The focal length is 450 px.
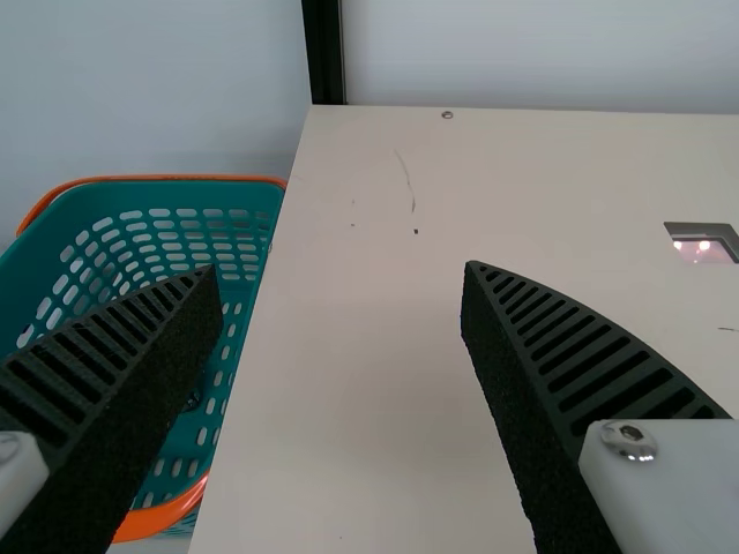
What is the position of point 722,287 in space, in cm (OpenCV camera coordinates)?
(28.9, 1.5, 36.5)

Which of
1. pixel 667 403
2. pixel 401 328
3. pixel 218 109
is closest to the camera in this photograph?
pixel 667 403

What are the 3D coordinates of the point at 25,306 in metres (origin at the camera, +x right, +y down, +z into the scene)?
(-0.341, 0.036, 0.442)

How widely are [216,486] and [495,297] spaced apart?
0.772ft

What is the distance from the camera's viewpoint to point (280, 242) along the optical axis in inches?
15.85

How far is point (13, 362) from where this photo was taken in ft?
0.280

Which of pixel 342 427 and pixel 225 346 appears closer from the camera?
pixel 342 427

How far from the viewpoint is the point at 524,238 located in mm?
404

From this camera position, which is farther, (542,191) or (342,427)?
(542,191)

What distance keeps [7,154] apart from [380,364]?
736 millimetres

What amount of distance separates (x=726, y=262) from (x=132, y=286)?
0.673 metres

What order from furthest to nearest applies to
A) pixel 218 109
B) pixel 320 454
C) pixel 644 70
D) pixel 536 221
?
pixel 218 109
pixel 644 70
pixel 536 221
pixel 320 454

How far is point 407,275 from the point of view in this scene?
0.377 meters

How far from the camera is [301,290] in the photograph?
367 millimetres

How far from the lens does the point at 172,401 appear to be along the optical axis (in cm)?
10.6

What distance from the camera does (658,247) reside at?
39.6cm

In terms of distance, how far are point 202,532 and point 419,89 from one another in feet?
1.753

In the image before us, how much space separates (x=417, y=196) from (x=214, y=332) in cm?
33.8

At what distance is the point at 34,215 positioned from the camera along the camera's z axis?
46.6cm

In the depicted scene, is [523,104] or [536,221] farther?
[523,104]

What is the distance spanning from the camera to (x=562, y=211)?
42.7 centimetres

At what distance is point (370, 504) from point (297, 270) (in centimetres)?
19.1

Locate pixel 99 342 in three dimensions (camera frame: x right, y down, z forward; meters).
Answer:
(-0.056, 0.015, 0.093)
